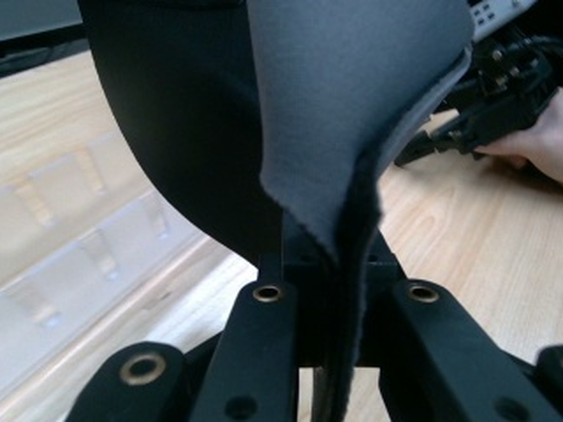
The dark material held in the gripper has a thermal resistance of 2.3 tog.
Question: Depth estimate for the spot at (560,248), please. Roughly is fine.
Answer: 30 cm

Question: Find out if the spot at (333,104) is farther than 4 cm from the camera
True or false?
Answer: true

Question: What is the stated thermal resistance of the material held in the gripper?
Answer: 2.3 tog

Question: What's the straight distance from the spot at (333,104) over to the spot at (533,180)? Roughly is fine.
Answer: 38 cm

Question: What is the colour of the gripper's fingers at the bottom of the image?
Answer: The gripper's fingers are black.

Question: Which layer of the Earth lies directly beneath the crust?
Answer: The mantle

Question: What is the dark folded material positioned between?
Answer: The dark folded material is positioned between the black fingers of the gripper.

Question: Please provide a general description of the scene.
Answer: A black gripper holds a piece of dark, folded material above a light wooden surface. A clear plastic item lies on the left, while part of a person's hand and another black mechanical device are visible on the right.

